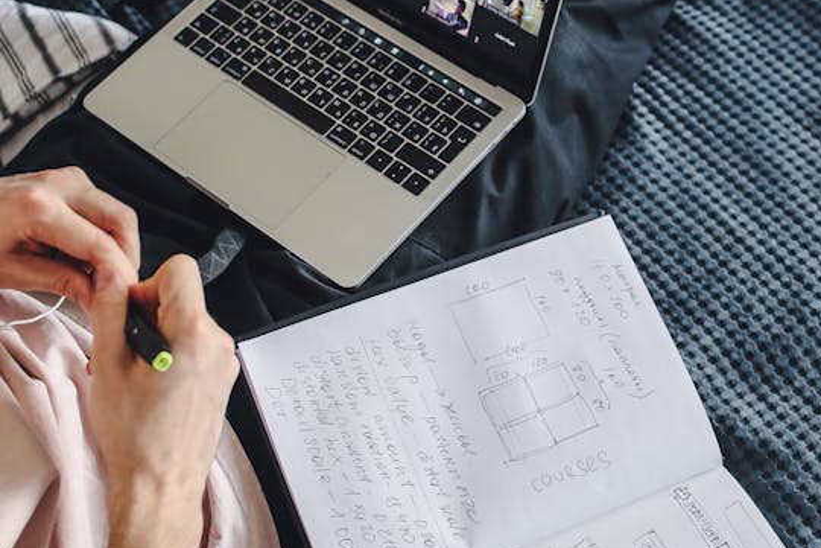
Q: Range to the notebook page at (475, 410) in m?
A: The range from the camera to the notebook page at (475, 410) is 1.46 m.
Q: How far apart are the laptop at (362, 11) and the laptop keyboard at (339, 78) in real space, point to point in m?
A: A straight line from the laptop at (362, 11) to the laptop keyboard at (339, 78) would be 0.06 m long.
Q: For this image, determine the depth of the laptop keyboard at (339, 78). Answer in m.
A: From where the picture was taken, the laptop keyboard at (339, 78) is about 1.64 m away.
